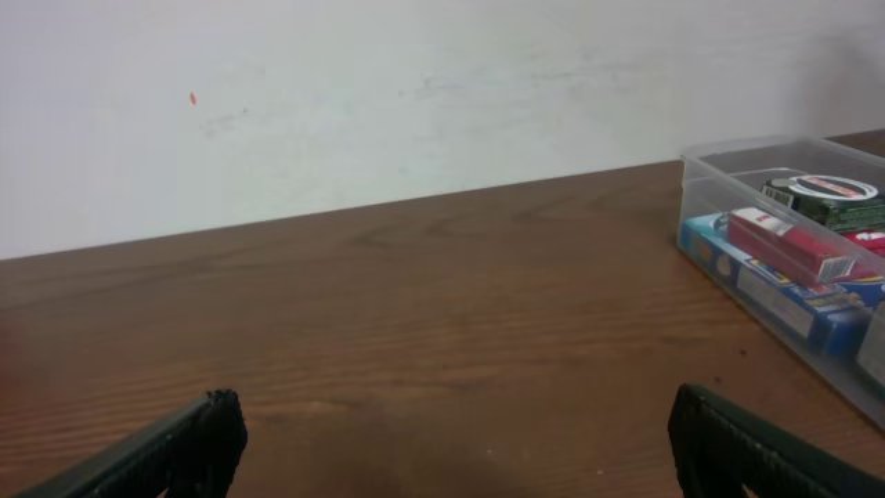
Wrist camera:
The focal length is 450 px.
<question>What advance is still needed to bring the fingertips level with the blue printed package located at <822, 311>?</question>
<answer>18 centimetres</answer>
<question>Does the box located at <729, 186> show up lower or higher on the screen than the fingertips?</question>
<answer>higher</answer>
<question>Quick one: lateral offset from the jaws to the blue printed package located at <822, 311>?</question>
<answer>26 centimetres to the right</answer>
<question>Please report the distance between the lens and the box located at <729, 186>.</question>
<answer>35 centimetres</answer>
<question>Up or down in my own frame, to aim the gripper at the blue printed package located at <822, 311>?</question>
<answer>down</answer>
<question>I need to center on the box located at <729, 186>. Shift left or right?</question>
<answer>right</answer>
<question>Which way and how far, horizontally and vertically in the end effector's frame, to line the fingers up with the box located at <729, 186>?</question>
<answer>22 centimetres to the right, then 4 centimetres down</answer>
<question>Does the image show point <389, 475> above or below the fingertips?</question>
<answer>below</answer>
